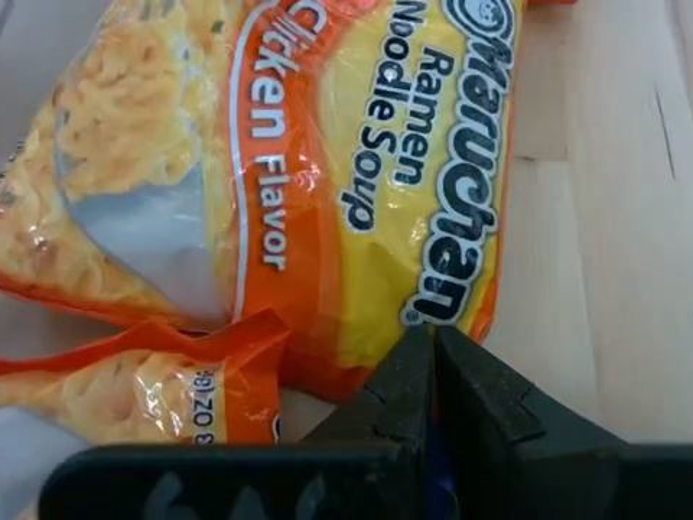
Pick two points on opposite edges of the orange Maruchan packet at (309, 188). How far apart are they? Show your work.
Physical size ≈ 9.8 cm
Edges: (14, 160), (503, 207)
Size in the image = sqrt((503 - 14)^2 + (207 - 160)^2) = 491 px
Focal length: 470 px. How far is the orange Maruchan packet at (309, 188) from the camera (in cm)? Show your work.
Distance from the camera = focal length * physical size / size in the image = 470 * 9.8 / 491 = 9.4 cm
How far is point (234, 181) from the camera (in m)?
0.088
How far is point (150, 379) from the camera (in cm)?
7.9
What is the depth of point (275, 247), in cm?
8.9
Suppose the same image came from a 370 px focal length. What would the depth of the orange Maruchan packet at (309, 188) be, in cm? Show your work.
Distance from the camera = focal length * physical size / size in the image = 370 * 9.8 / 491 = 7.4 cm
